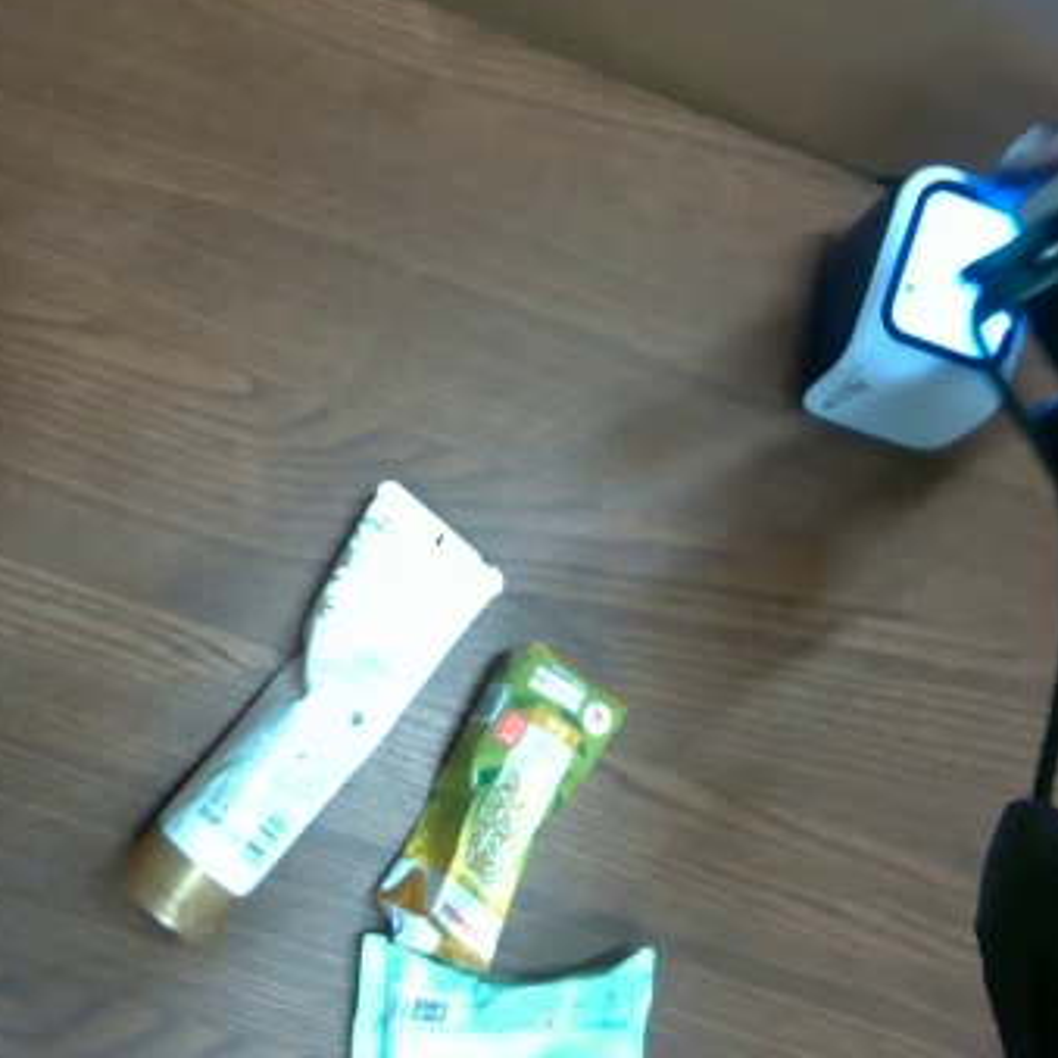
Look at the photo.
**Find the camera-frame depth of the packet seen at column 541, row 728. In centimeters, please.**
44.0cm.

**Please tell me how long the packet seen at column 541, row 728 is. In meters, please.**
0.136m.

